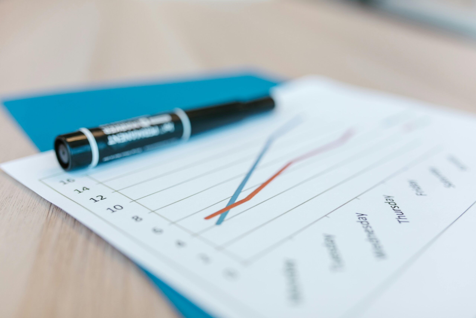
width of the black marker at (148,132) in scene: 1.4cm
the white ring on marker at (93,146) maximum length: 1.6cm
the white ring on marker at (93,146) distance from viewpoint: 22.2cm
